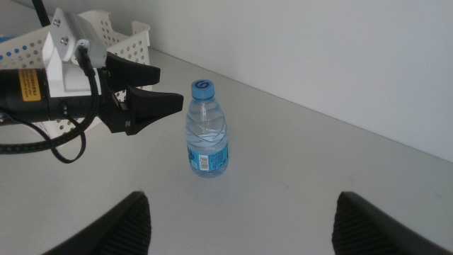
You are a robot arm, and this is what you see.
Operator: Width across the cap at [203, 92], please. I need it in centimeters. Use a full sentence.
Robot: The real-world width of the cap at [203, 92] is close to 3.1 cm.
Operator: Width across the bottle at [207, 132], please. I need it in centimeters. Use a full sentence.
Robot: The real-world width of the bottle at [207, 132] is close to 6.1 cm.
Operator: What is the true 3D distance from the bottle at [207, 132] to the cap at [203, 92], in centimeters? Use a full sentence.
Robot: The distance from the bottle at [207, 132] to the cap at [203, 92] is 6.1 cm.
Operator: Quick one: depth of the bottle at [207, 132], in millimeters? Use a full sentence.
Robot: Seen from the camera, the bottle at [207, 132] lies at a depth of 461 mm.
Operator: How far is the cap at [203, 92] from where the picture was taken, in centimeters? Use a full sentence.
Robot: In camera coordinates, the cap at [203, 92] has a depth of 43.2 cm.
